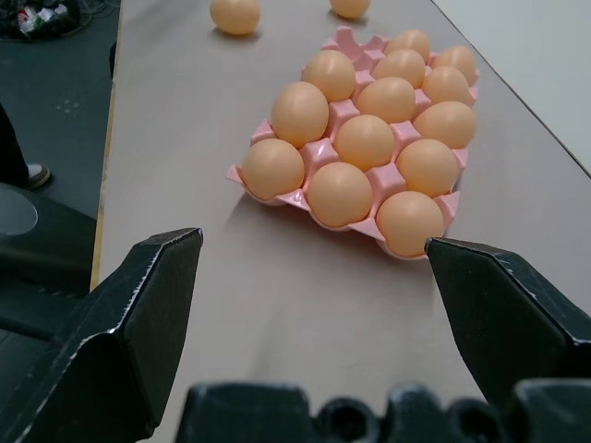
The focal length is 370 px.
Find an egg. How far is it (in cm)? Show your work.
Location: (339, 189)
Endpoints: (308, 203), (369, 185)
Size in pixels = √((369 − 308)² + (203 − 185)²) = 64 px
Actual size ≈ 3.7 cm
Distance = focal length × actual size / size in pixels = 370 × 3.7 / 64 = 21.4 cm
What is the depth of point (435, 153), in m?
0.231
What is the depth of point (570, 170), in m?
0.302
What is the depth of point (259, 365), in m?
0.183
